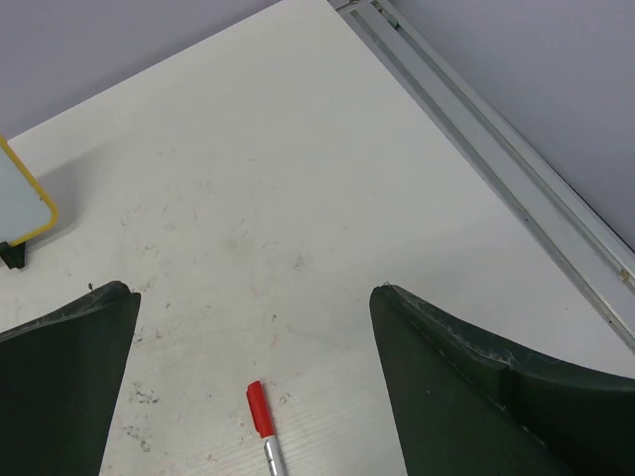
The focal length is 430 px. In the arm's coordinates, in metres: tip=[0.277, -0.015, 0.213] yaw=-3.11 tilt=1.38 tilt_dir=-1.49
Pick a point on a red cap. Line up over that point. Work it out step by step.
Red cap: at (262, 421)
Where the gripper would land: (337, 390)
Error right in the image ~ -0.058 m
Error up in the image ~ -0.021 m
Image right, in the arm's axes = (cos(yaw), sin(yaw)) = (cos(-3.11), sin(-3.11)) = (-1.000, -0.032)
Image up, in the arm's axes = (-sin(yaw), cos(yaw)) = (0.032, -1.000)
Move = error right * image right + error up * image up = -0.058 * (-1.000, -0.032) + (-0.021) * (0.032, -1.000) = (0.057, 0.023) m
Target = tip + move = (0.277, -0.015) + (0.057, 0.023) = (0.334, 0.008) m
Length of the move = sqrt(0.057**2 + 0.023**2) = 0.061 m
Lined up before the move (within 0.02 m)? 0.061 >= 0.02, so no
